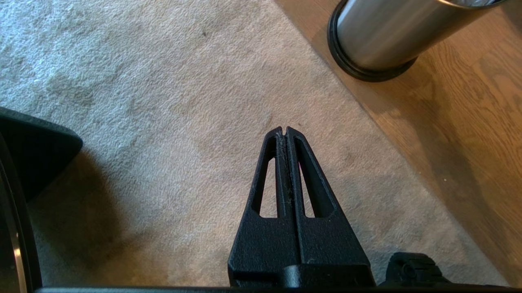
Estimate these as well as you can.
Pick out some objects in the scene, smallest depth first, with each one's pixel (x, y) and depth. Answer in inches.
1. stainless steel trash can: [374, 40]; 20.3 in
2. beige rug: [172, 104]; 25.3 in

